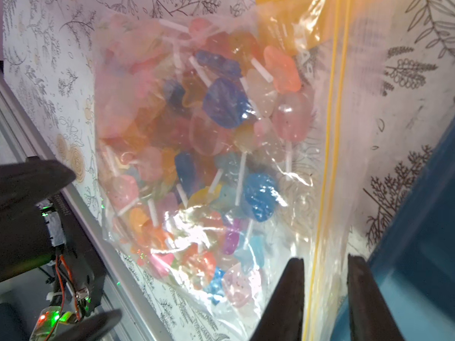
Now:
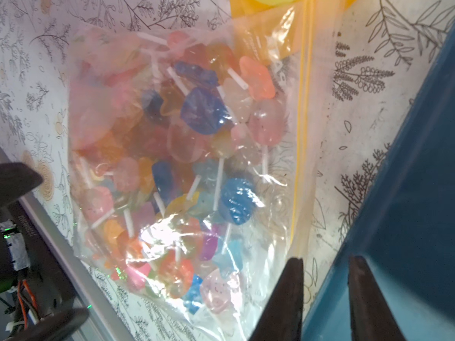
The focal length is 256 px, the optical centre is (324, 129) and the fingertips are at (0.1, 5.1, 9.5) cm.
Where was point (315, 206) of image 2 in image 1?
[344, 208]
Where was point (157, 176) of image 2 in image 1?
[180, 167]
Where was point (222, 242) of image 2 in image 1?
[244, 238]
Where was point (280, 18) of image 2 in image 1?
[308, 3]
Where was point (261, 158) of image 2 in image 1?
[285, 155]
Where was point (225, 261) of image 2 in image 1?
[247, 257]
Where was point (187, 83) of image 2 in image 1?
[209, 73]
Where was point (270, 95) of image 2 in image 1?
[296, 88]
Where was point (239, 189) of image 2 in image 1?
[262, 187]
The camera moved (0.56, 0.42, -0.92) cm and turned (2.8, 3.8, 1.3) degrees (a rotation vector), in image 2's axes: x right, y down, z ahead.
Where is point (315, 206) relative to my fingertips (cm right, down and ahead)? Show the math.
Match in image 1: (344, 208)
Lens distortion: small
With the camera's turn undone = (344, 208) rotated by (-2.8, -3.8, -1.3) degrees = (329, 221)
Parallax in y = 221 - 206 = 15 px
Pixels from centre = 221 - 129 = 92 px
Depth = (focal length × move down - pixels from centre × move ahead) / parallax = (256 × 0.42 - 92 × (-0.92)) / 15 = (107.52 - (-84.64)) / 15 = 192.16 / 15 = 12.8 cm
Right of the camera ≈ -0.4 cm
Down from the camera ≈ 3.7 cm
Offset = (right, down, depth) - fingertips = (-0.4, 3.7, 12.8) - (0.1, 5.1, 9.5) = (-0.5, -1.4, 3.3) cm
Between the fingers? no
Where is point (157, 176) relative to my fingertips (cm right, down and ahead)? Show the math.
Match in image 1: (180, 167)
Lens distortion: small
With the camera's turn undone = (180, 167) rotated by (-2.8, -3.8, -1.3) degrees = (156, 185)
Parallax in y = 185 - 176 = 9 px, too small to triangulate
Depth ≈ 15.0 cm
Right of the camera ≈ -9.8 cm
Down from the camera ≈ 2.6 cm
Offset = (right, down, depth) - fingertips = (-9.8, 2.6, 15.0) - (0.1, 5.1, 9.5) = (-9.9, -2.5, 5.5) cm
Between the fingers? no
